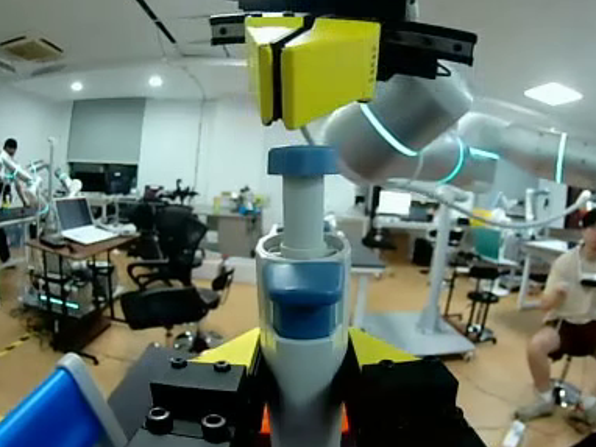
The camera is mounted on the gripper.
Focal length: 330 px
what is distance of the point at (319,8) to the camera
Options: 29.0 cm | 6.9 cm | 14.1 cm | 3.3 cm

14.1 cm

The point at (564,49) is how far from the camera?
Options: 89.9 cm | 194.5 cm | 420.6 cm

194.5 cm

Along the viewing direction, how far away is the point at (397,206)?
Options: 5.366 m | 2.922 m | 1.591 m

5.366 m

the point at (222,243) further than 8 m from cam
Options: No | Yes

No

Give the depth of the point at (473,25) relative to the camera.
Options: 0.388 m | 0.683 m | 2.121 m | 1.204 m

2.121 m

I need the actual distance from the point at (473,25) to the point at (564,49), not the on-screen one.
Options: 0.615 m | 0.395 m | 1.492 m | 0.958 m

0.958 m

